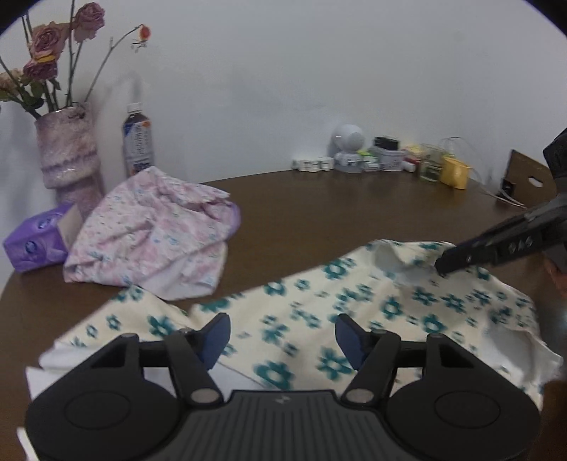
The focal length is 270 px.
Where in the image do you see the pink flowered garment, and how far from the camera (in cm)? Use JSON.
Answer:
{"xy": [152, 227], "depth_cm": 30.9}

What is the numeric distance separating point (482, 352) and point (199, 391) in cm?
28.2

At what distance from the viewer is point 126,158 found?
17.44 inches

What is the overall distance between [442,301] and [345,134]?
0.519 meters

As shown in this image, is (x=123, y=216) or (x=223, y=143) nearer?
(x=123, y=216)

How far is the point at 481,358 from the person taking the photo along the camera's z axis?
0.668ft

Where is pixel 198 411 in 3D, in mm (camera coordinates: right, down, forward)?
(-20, 37, 53)

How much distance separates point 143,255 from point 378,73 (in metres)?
0.783

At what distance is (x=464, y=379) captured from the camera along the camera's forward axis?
0.057 meters

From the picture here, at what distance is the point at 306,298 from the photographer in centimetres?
27.4

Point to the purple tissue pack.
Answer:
(35,241)

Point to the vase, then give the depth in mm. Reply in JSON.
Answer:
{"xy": [67, 156], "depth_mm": 328}

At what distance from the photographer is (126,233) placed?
30.3cm

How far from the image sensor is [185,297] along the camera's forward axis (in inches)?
10.93

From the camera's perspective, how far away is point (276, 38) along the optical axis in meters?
0.470

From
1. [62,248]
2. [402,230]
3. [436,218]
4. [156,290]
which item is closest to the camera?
[156,290]

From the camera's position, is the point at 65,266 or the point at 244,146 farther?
the point at 244,146

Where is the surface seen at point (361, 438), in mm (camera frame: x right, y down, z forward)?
(16, 39, 45)

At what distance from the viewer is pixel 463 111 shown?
0.825 meters

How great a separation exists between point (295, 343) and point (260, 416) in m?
0.177
